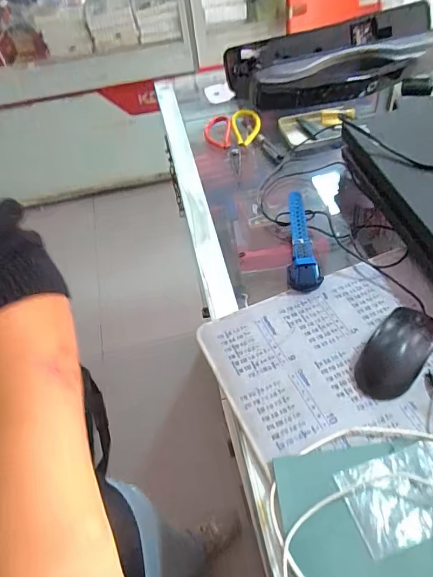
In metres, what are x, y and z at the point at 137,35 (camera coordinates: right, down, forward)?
(-0.288, -0.933, 1.723)

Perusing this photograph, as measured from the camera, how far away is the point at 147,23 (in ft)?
5.520

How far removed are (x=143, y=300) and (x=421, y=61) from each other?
1.547 metres

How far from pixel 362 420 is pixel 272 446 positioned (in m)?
0.090

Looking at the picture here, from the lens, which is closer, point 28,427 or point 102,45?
point 28,427

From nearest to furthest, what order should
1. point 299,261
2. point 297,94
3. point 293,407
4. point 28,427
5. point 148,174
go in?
point 28,427 < point 293,407 < point 299,261 < point 297,94 < point 148,174

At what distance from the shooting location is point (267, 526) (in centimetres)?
32.8

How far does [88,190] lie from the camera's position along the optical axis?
2216 millimetres

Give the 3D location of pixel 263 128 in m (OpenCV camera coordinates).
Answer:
(0.086, -0.271, 0.759)

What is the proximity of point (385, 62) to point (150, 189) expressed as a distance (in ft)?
5.206

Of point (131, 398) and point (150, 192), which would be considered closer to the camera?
point (131, 398)

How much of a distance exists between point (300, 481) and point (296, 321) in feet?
0.587

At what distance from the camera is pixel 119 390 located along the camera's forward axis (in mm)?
1668

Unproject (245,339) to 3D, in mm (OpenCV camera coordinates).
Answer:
(33, 60, 454)

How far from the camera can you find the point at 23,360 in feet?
0.689

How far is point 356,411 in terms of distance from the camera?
380 millimetres

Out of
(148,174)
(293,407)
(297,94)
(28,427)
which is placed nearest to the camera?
(28,427)

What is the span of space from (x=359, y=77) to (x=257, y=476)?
2.309 feet

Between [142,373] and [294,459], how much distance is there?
1414 millimetres

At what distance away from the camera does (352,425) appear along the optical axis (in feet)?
1.213

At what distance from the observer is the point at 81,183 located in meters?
2.193

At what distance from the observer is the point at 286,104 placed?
30.55 inches

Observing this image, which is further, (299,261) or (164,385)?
(164,385)
